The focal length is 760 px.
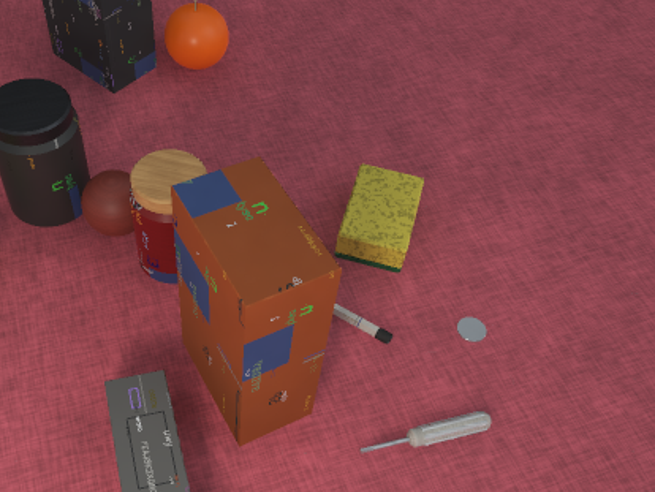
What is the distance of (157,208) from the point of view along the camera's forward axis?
0.563 meters

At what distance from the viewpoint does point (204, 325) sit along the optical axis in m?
0.511

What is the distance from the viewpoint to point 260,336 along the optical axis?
0.443 metres

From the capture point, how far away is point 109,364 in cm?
58.1

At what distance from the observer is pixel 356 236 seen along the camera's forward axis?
65.3 centimetres

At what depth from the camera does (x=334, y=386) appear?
1.943 feet

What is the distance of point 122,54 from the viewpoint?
2.506 ft
